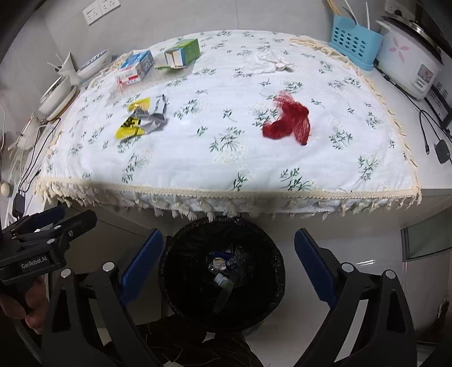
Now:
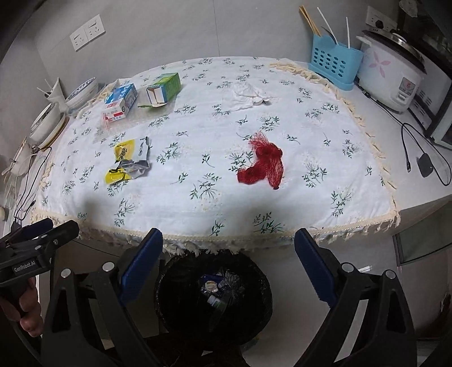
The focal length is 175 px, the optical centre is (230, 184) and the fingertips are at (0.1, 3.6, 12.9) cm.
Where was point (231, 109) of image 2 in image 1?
[253, 72]
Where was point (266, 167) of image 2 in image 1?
[293, 123]
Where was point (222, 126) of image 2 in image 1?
[244, 86]
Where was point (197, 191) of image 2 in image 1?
[218, 144]
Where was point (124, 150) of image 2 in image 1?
[138, 108]
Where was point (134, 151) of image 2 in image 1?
[150, 108]
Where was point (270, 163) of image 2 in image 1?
[297, 119]
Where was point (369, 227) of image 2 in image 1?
[393, 200]
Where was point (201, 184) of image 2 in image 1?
[222, 137]
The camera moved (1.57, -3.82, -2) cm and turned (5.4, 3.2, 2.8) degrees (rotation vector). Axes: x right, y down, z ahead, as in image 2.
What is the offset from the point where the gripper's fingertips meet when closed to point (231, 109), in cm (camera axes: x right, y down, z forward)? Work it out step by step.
In image 1: (253, 72)
Lens distortion: too large to triangulate
Estimated depth ≈ 31.9 cm
Right of the camera ≈ 0.2 cm
Down from the camera ≈ -14.5 cm
Offset = (right, down, depth) - fingertips = (0.2, -14.5, 31.9) - (0.1, 3.6, 12.9) = (0.1, -18.1, 19.0) cm
Would the fingertips close on that exact spot? no
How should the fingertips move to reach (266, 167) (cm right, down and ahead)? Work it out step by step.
In image 1: (293, 123)
Lens distortion: too large to triangulate
Estimated depth ≈ 22.4 cm
Right of the camera ≈ 4.8 cm
Down from the camera ≈ -2.2 cm
Offset = (right, down, depth) - fingertips = (4.8, -2.2, 22.4) - (0.1, 3.6, 12.9) = (4.7, -5.8, 9.5) cm
Would the fingertips close on that exact spot? no
